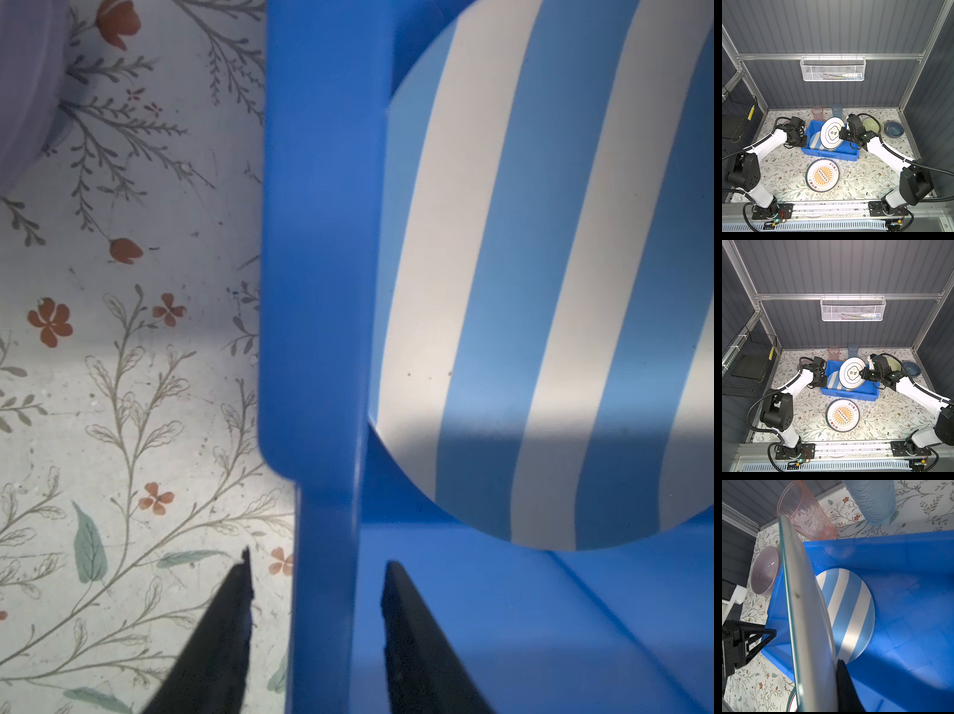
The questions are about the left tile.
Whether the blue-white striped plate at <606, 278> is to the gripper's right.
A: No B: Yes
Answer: B
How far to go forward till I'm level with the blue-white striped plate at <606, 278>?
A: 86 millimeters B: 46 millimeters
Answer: A
